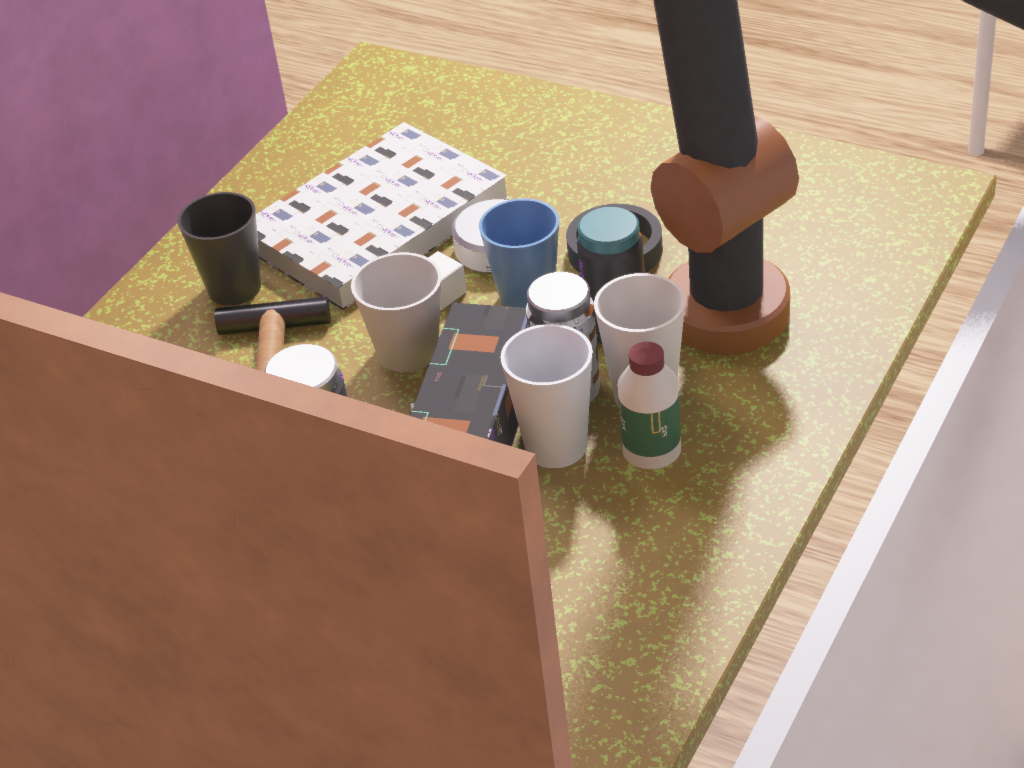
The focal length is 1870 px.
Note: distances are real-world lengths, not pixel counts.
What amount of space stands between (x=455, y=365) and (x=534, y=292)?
0.10 meters

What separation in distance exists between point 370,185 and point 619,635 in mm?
649

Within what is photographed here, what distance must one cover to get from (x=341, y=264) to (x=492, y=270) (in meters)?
0.16

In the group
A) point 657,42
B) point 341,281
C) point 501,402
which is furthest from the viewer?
point 657,42

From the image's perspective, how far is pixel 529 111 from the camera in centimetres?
207.9

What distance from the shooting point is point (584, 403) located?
161.7 centimetres

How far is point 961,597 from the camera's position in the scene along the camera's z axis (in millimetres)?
1590

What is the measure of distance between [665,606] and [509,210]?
1.531ft

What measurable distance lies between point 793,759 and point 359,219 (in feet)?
2.97

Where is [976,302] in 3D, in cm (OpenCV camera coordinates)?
(35.2, -6.2, 141.3)

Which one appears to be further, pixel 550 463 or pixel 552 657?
pixel 550 463

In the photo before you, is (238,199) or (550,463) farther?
(238,199)

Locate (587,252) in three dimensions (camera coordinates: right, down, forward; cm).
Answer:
(6.9, -12.0, 170.4)

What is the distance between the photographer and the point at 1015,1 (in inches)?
56.97

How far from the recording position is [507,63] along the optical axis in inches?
145.87

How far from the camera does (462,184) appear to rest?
193.8 centimetres

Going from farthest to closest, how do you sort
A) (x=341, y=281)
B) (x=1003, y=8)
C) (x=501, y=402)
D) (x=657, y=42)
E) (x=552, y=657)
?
(x=657, y=42)
(x=341, y=281)
(x=501, y=402)
(x=1003, y=8)
(x=552, y=657)

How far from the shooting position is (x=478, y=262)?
1.86 m

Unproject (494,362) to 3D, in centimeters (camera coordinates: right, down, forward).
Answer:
(-1.6, -1.9, 166.7)

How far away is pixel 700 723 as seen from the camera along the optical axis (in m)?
1.44

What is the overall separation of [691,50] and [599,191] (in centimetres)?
39.5

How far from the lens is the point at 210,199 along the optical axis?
1.86 meters

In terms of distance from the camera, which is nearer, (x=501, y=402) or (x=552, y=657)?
(x=552, y=657)
